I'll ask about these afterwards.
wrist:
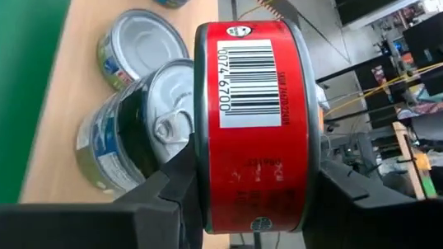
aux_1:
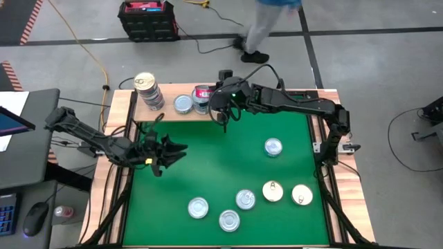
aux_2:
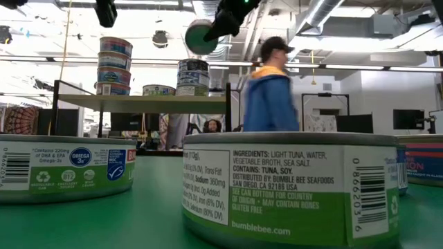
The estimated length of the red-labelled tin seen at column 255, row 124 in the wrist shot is 67 mm.
